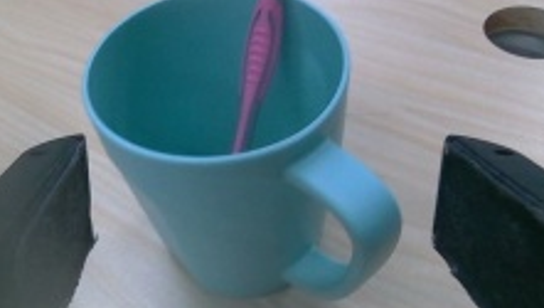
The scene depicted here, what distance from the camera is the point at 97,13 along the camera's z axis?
0.37m

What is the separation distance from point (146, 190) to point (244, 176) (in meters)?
0.03

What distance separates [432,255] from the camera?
0.24m

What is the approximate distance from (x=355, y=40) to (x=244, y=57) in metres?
0.15

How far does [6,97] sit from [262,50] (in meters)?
0.21

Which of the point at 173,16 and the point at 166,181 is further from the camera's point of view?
the point at 173,16

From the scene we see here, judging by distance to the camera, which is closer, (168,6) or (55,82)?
(168,6)

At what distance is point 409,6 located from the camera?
35.1 cm

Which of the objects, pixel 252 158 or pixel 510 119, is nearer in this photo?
pixel 252 158

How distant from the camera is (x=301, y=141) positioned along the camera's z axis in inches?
5.91

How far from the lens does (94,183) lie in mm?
271

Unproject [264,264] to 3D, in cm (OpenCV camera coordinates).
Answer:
(-0.3, 4.1, 20.0)

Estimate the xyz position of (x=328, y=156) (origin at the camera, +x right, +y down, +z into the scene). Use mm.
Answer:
(16, 1, 156)

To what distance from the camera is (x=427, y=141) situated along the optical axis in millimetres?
278

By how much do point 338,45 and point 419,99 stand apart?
135 mm

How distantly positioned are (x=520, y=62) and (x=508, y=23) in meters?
0.05

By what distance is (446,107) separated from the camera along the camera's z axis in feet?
0.96

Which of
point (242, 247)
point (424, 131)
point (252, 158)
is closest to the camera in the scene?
point (252, 158)

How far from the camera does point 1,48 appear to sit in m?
0.35

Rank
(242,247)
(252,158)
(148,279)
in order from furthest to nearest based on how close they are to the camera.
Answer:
1. (148,279)
2. (242,247)
3. (252,158)

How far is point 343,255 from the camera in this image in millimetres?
239

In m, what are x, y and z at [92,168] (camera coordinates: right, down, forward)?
(-0.096, 0.008, 0.278)
